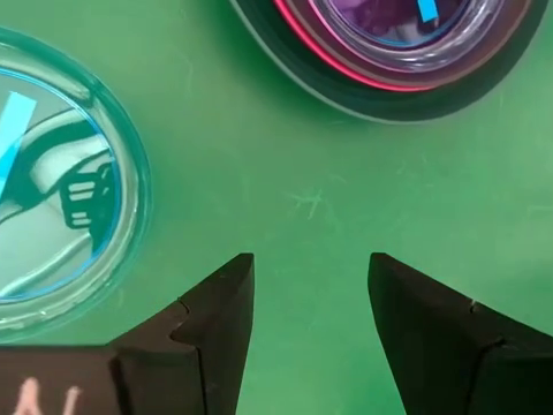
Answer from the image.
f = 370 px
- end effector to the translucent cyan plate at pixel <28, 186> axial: 9 centimeters
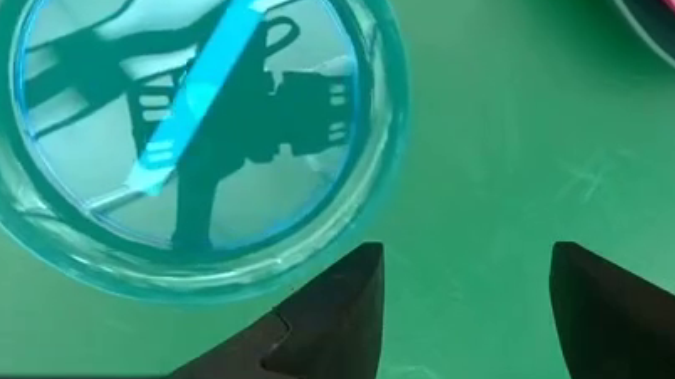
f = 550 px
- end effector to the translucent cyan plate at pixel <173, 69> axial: 10 centimeters
